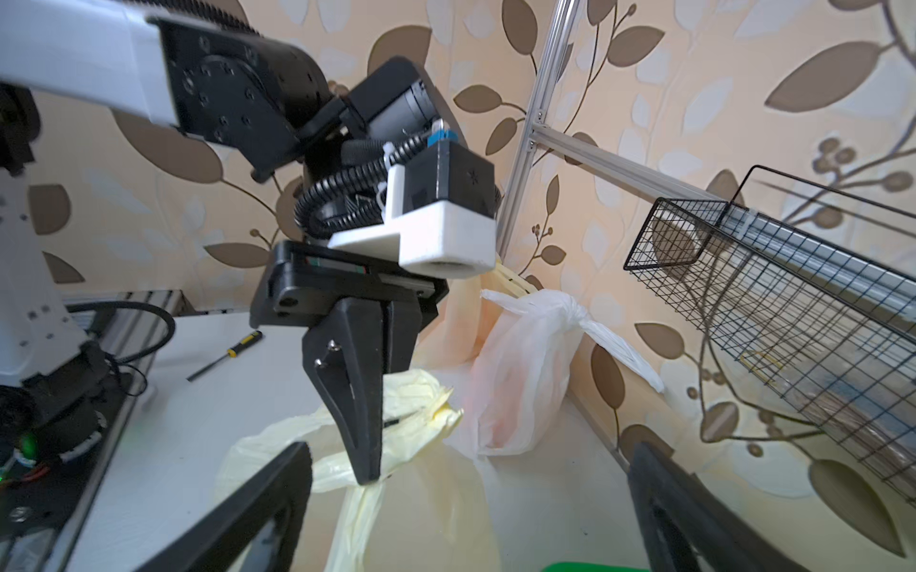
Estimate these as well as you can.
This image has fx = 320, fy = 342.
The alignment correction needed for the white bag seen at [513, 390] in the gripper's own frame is 71 mm to the right and 272 mm down.
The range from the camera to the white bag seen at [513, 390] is 491 mm.
